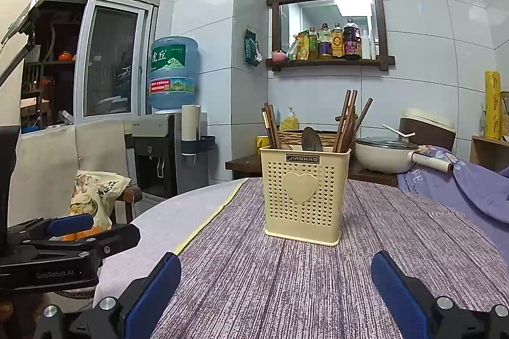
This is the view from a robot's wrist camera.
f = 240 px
Would you mind estimating how wide the cream perforated utensil holder located at x=304, y=187 is, in cm? Use a full sentence. Answer: The cream perforated utensil holder located at x=304, y=187 measures 13.4 cm across.
From the camera's point of view, which is nearer: the purple striped cloth located at x=275, y=336 or the cream perforated utensil holder located at x=304, y=187? Use a full sentence. Answer: Looking at the purple striped cloth located at x=275, y=336 and the cream perforated utensil holder located at x=304, y=187, what sits nearer the lens is the purple striped cloth.
Distance from the cream perforated utensil holder located at x=304, y=187 to the purple striped cloth located at x=275, y=336, in cm? Use a full sentence. Answer: The distance of the purple striped cloth located at x=275, y=336 from the cream perforated utensil holder located at x=304, y=187 is about 22.9 cm.
